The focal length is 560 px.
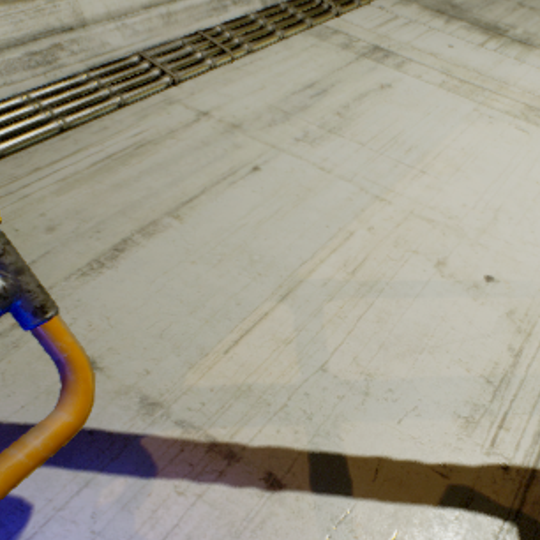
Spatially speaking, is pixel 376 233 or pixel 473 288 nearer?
pixel 473 288

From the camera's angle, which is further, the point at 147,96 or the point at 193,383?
the point at 147,96

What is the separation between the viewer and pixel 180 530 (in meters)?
1.68

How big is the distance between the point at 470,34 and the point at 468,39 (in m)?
0.15

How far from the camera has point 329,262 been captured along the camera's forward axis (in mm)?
2682

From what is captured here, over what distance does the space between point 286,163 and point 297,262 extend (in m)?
0.85

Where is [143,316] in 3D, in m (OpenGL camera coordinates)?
(-0.48, -0.20, -2.36)

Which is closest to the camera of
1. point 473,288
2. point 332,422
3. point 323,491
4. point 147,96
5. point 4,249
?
point 4,249

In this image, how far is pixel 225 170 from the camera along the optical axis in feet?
10.5

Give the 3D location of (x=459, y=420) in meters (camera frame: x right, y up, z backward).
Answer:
(0.72, -0.57, -2.01)

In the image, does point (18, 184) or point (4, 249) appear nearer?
point (4, 249)

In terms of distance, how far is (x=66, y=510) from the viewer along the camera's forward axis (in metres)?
1.73

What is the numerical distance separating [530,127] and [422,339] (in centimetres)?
239

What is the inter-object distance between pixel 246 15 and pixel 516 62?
88.8 inches

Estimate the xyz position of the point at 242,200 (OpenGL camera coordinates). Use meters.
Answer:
(-0.11, 0.33, -3.01)

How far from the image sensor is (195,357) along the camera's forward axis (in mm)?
2205

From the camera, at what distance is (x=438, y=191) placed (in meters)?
3.21

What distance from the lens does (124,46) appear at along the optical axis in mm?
4004

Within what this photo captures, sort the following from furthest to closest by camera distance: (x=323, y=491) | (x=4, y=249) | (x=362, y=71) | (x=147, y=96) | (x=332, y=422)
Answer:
1. (x=362, y=71)
2. (x=147, y=96)
3. (x=332, y=422)
4. (x=323, y=491)
5. (x=4, y=249)

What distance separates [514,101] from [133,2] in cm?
271

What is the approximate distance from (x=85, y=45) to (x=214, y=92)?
766 mm

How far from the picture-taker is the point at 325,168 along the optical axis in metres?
3.31

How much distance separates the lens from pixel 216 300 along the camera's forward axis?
2447 millimetres
